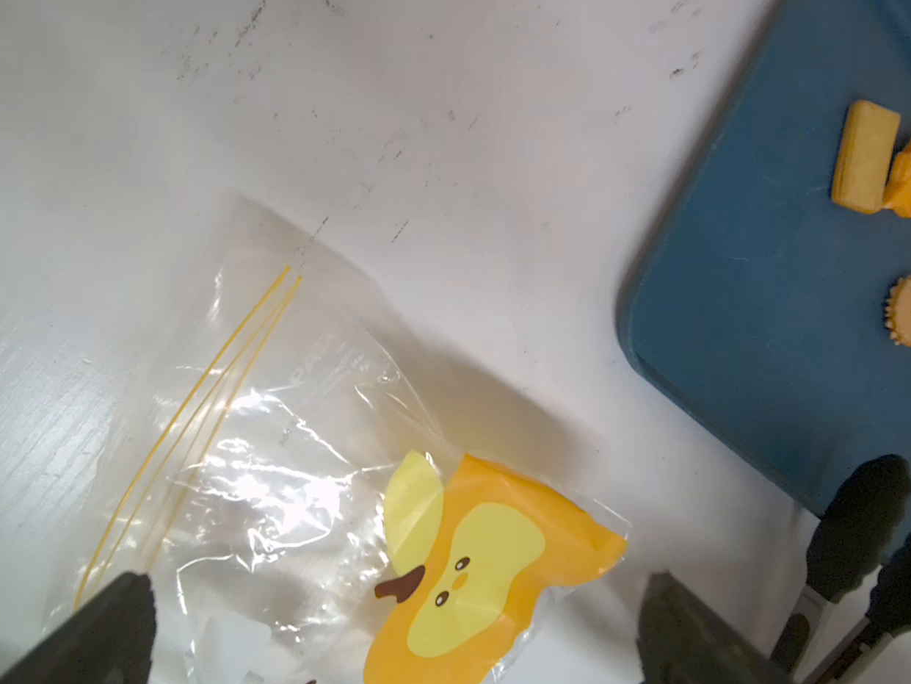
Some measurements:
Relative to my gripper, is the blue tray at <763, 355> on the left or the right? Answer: Right, that's it.
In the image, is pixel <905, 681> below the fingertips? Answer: Yes.
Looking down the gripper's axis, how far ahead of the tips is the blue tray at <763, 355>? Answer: Roughly 0.191 meters ahead of the tips.
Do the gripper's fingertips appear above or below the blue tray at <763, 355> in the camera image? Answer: In the camera image, the gripper's fingertips are below the blue tray at <763, 355>.
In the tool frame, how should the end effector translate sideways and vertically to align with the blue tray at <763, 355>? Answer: Go 0.219 meters to the right and 0.062 meters down.
